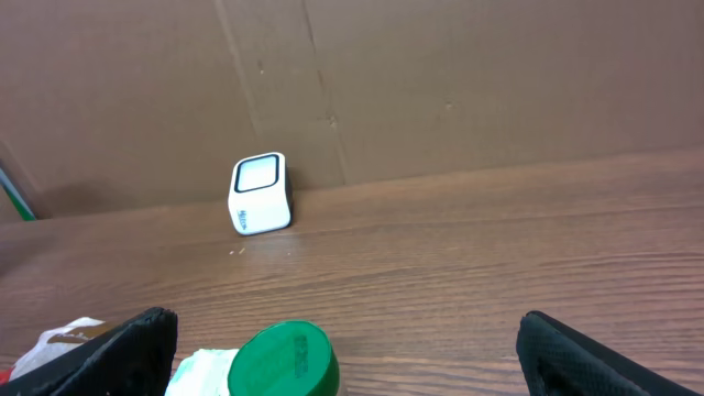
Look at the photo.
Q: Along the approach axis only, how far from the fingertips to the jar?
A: ~8.3 cm
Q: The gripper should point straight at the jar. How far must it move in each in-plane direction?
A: Left: 4.0 cm, down: 11.2 cm
